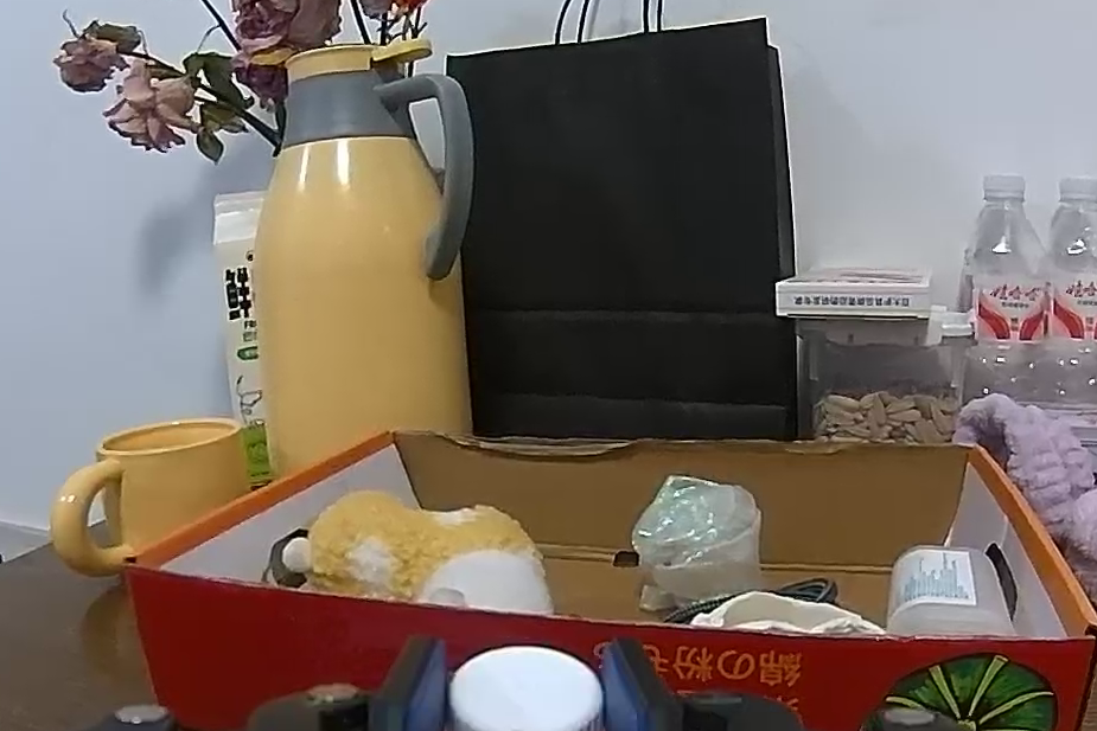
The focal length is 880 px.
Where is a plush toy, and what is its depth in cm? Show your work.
Position in the image: (429, 555)
Edges: (308, 538), (544, 562)
Size in the image = √((544 − 308)² + (562 − 538)²) = 237 px
Physical size ≈ 10.0 cm
Depth = focal length × physical size / size in the image = 880 × 10.0 / 237 = 37.1 cm
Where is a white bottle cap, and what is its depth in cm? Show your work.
Position in the image: (527, 709)
Edges: (449, 713), (603, 717)
Size in the image = √((603 − 449)² + (717 − 713)²) = 154 px
Physical size ≈ 2.1 cm
Depth = focal length × physical size / size in the image = 880 × 2.1 / 154 = 12.0 cm
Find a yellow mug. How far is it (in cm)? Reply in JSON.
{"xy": [168, 483], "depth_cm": 48.2}
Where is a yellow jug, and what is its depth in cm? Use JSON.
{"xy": [364, 282], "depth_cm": 51.8}
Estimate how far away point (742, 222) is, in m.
0.560
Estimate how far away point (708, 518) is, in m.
0.390
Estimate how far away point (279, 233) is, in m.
0.528
